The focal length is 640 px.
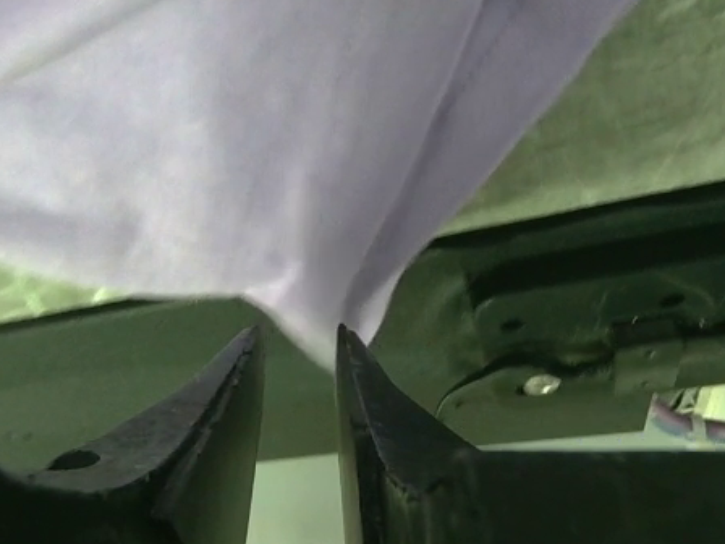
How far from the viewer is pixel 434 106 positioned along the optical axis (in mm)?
128

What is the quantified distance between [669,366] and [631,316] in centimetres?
3.4

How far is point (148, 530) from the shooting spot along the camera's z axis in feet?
0.195

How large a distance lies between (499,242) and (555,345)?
1.71 inches

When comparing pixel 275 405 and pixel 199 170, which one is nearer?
pixel 199 170

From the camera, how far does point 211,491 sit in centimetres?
9.0

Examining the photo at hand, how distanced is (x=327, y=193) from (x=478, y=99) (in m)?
0.039

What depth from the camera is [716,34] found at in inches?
4.67

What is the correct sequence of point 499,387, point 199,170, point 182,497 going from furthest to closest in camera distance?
1. point 499,387
2. point 199,170
3. point 182,497

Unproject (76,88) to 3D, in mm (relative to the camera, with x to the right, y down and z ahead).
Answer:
(-56, -36, 120)

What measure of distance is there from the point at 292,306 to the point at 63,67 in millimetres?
82

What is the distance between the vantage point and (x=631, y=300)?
0.171m

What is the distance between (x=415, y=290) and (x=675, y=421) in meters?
0.138

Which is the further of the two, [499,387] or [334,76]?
[499,387]

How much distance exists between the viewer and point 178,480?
7.2 cm

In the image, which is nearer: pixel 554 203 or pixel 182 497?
pixel 182 497

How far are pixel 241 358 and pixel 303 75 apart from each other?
0.056 metres

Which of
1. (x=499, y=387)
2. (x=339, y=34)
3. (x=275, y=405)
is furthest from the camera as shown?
(x=275, y=405)

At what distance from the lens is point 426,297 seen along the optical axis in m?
0.181

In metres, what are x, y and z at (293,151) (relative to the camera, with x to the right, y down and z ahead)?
(-0.015, -0.026, 0.136)

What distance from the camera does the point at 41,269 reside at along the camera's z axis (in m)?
0.165

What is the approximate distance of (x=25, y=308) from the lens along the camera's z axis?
185mm

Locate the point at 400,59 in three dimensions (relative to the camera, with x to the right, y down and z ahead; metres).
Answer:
(0.007, -0.040, 0.119)
